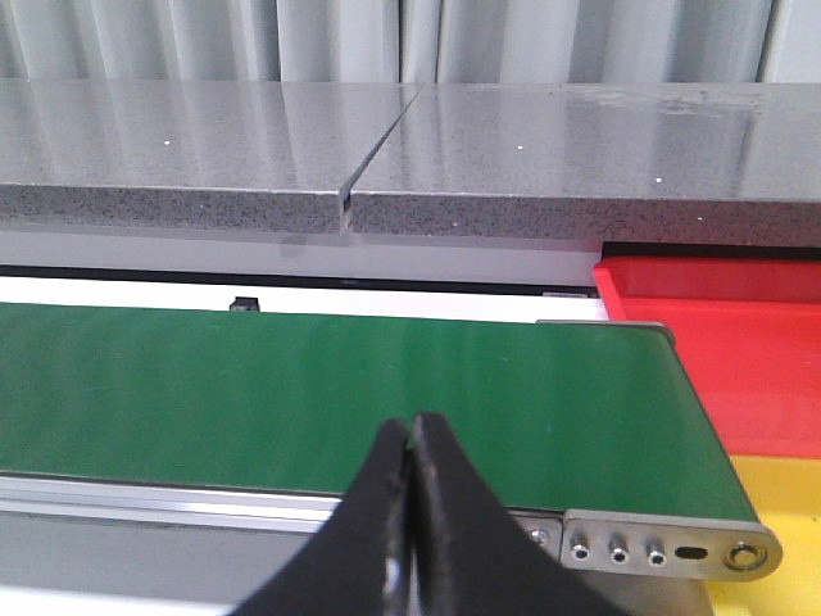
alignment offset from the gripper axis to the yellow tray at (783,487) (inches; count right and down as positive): 8, 5
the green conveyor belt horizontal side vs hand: right
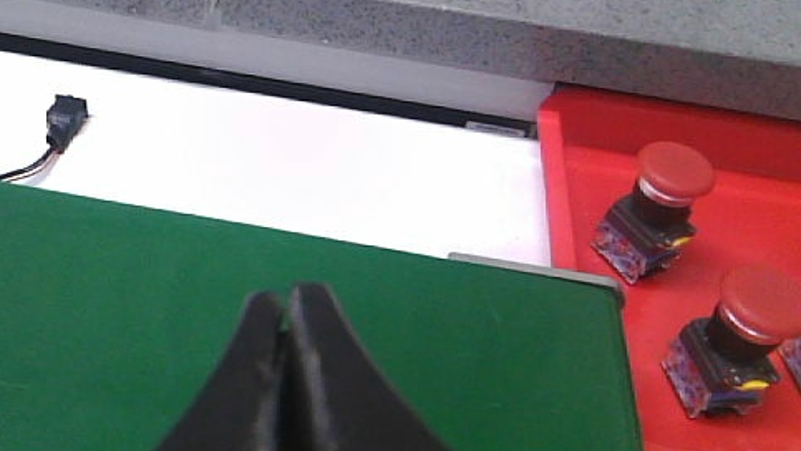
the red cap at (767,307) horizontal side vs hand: right
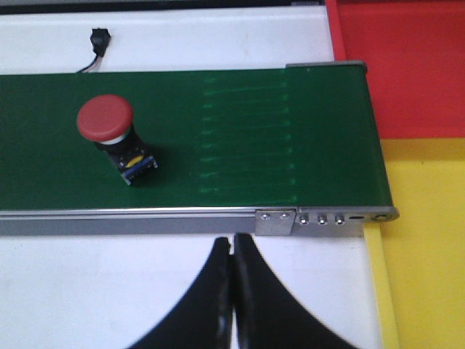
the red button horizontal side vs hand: left
